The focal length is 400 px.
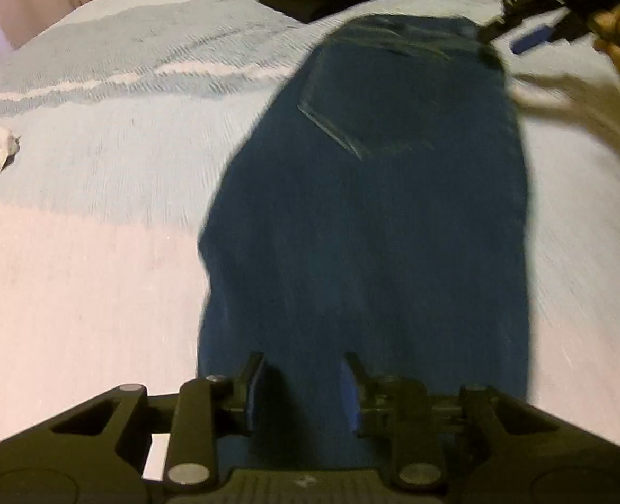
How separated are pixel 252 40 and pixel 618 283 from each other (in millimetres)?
548

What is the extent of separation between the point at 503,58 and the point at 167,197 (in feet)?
1.336

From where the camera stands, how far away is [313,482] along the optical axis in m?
0.059

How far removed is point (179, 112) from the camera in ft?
1.442

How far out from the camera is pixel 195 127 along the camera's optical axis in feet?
1.345

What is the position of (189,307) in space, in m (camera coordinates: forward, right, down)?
(0.273, -0.087, 0.039)

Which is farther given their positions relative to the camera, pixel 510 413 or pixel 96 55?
pixel 96 55

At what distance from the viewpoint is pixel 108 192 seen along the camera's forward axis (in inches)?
14.83

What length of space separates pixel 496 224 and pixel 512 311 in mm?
65

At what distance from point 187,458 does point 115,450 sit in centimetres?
1.5

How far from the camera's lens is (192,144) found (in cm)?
39.1

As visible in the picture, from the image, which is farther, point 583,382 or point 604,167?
point 604,167

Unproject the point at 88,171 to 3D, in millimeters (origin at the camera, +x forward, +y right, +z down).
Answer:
(411, -263, -100)

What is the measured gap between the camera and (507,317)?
213 millimetres

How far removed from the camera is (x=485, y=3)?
498 millimetres

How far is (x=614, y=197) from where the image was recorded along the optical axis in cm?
26.1

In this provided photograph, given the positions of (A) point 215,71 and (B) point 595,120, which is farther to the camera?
(A) point 215,71

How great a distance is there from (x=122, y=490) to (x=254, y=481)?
0.023 metres

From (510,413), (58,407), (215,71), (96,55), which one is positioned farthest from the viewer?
(96,55)

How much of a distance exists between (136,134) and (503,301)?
0.429 meters

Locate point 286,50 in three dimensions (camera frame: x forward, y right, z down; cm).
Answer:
(48.1, -3.2, -27.3)

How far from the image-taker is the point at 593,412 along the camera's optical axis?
6.88 inches

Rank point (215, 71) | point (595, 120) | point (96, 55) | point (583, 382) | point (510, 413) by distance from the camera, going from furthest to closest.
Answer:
point (96, 55) → point (215, 71) → point (595, 120) → point (583, 382) → point (510, 413)
